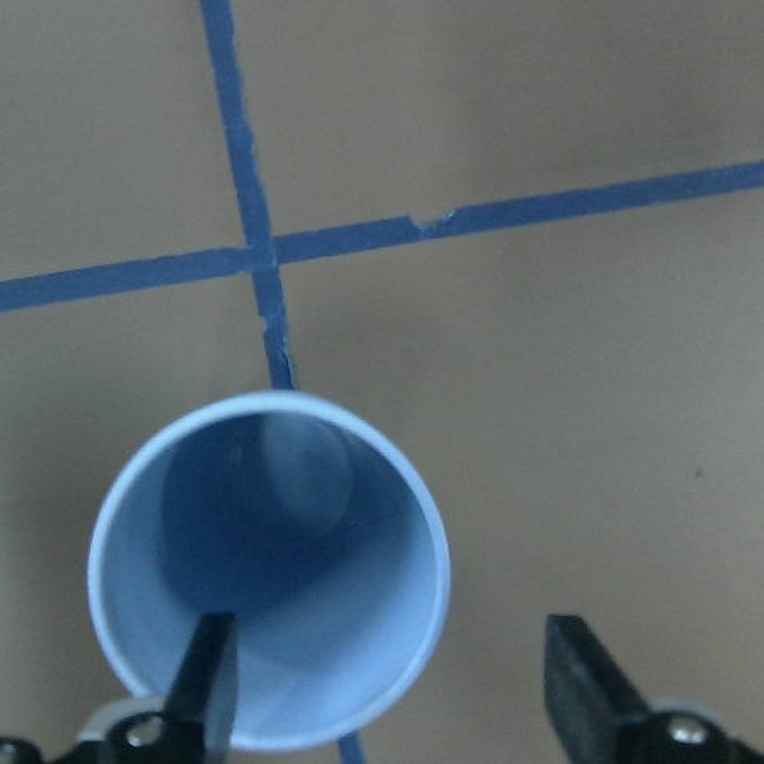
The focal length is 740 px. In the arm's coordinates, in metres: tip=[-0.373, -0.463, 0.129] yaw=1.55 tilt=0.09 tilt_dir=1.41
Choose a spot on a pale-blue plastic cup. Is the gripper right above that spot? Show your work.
Pale-blue plastic cup: pixel (271, 510)
Where the gripper would land: (335, 499)
Error right in the image ≈ -0.024 m
Error up in the image ≈ -0.002 m
Image right, in the arm's axes = (cos(yaw), sin(yaw)) = (cos(1.55), sin(1.55)) = (0.021, 1.000)
Image up, in the arm's axes = (-sin(yaw), cos(yaw)) = (-1.000, 0.021)
Move = error right · image right + error up · image up = -0.024 · (0.021, 1.000) + (-0.002) · (-1.000, 0.021) = (0.001, -0.024) m
Goal = tip + move = (-0.373, -0.463) + (0.001, -0.024) = (-0.372, -0.487) m
Distance to move = √(0.001² + (-0.024)²) = 0.024 m
Lined up (within 0.02 m)? 0.024 ≥ 0.02, so no
